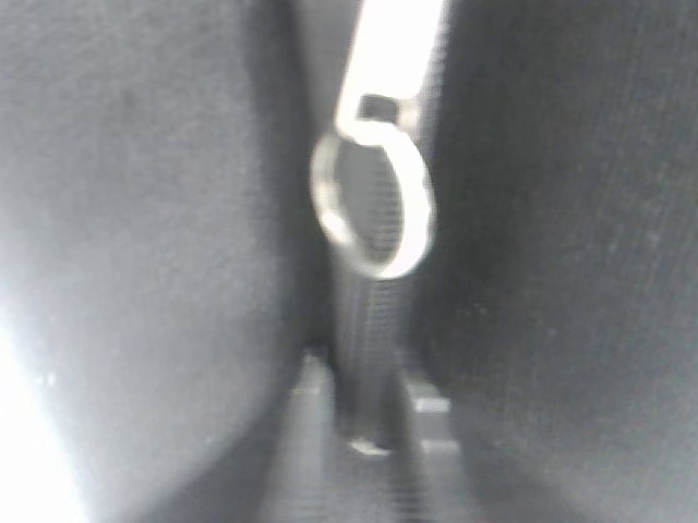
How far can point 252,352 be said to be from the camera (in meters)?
0.109

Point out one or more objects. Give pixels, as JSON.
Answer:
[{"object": "dark zipper strip", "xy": [370, 339]}]

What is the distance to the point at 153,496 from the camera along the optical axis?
0.066 m
